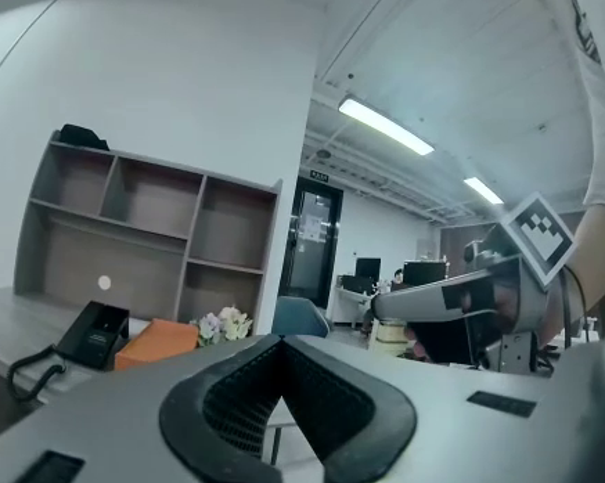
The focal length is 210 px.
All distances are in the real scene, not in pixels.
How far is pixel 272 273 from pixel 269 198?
0.946ft

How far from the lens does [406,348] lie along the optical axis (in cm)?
261.9

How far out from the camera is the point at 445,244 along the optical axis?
15.511 feet

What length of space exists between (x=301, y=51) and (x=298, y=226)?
2.90 meters

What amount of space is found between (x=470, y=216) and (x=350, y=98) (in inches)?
170.83

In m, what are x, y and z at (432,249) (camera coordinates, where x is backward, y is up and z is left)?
(-4.897, -0.238, -3.290)

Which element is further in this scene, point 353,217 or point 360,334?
point 353,217

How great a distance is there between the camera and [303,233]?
3.74 m

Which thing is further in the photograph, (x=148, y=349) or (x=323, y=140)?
(x=323, y=140)

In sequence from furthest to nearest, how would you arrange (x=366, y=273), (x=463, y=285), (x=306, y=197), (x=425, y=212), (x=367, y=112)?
(x=425, y=212) → (x=306, y=197) → (x=366, y=273) → (x=367, y=112) → (x=463, y=285)

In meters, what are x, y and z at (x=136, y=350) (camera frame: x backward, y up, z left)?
(-0.320, -0.230, 0.329)

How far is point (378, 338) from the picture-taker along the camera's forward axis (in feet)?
8.77

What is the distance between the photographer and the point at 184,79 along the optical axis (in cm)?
66.7

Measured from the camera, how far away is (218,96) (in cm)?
72.7

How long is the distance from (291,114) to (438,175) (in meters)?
3.28

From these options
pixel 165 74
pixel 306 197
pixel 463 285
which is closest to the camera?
pixel 463 285

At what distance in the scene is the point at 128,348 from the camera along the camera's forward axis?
31.5cm

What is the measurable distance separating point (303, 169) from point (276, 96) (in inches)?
96.27

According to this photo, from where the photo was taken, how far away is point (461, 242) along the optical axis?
4.31 meters

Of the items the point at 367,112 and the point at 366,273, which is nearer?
the point at 367,112

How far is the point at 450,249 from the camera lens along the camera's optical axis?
179.08 inches

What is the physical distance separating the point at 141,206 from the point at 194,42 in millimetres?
865

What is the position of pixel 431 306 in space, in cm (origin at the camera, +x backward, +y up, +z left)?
(-16.3, -5.6, -11.0)
